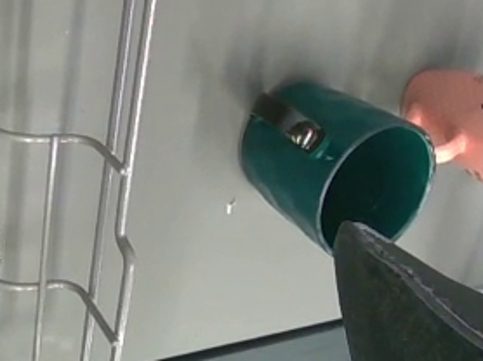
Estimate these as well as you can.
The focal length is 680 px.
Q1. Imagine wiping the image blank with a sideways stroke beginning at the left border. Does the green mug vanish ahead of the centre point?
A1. no

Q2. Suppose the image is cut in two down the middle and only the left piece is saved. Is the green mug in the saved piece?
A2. no

